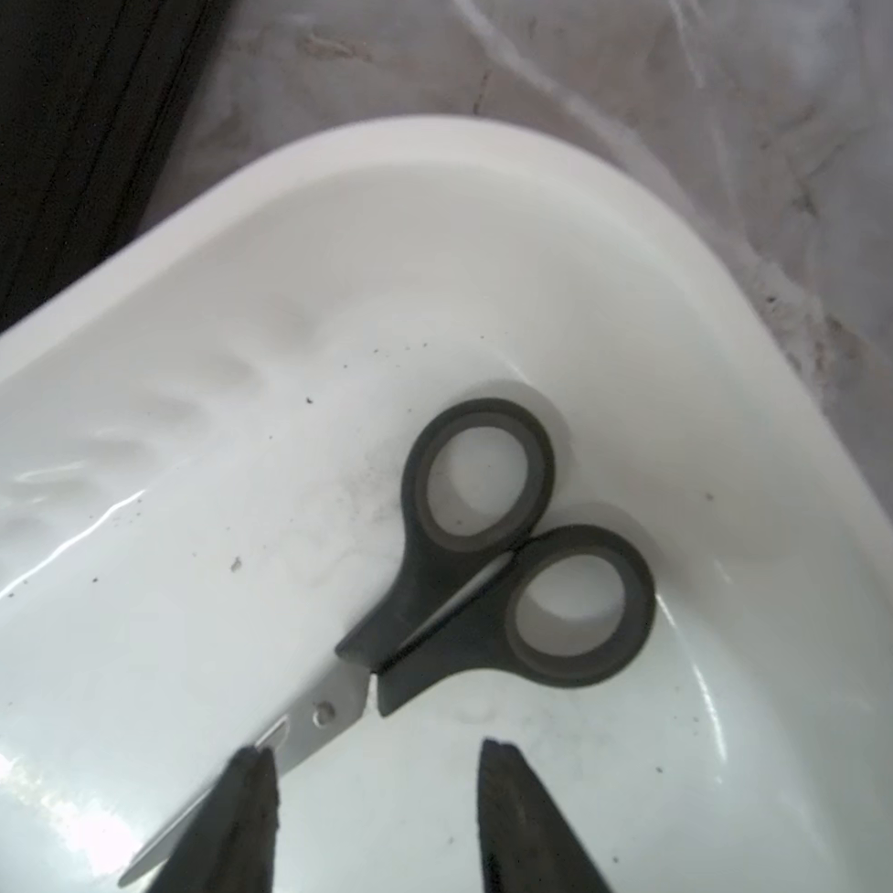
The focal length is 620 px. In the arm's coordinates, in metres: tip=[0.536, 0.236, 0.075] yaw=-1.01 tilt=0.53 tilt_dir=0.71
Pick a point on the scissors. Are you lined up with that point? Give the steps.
Scissors: at (395, 649)
Going straight down, the gripper lands at: (401, 676)
Gap right in the picture ≈ -0.002 m
Gap up in the picture ≈ 0.006 m
Picture right, in the arm's axes = (cos(yaw), sin(yaw)) = (cos(-1.01), sin(-1.01)) = (0.532, -0.847)
Picture up, in the arm's axes = (-sin(yaw), cos(yaw)) = (0.847, 0.532)
Move = gap right · picture right + gap up · picture up = -0.002 · (0.532, -0.847) + 0.006 · (0.847, 0.532) = (0.004, 0.005) m
Target = tip + move = (0.536, 0.236) + (0.004, 0.005) = (0.540, 0.241) m
Distance to move = √(0.004² + 0.005²) = 0.006 m
Lined up (within 0.02 m)? 0.006 < 0.02, so yes
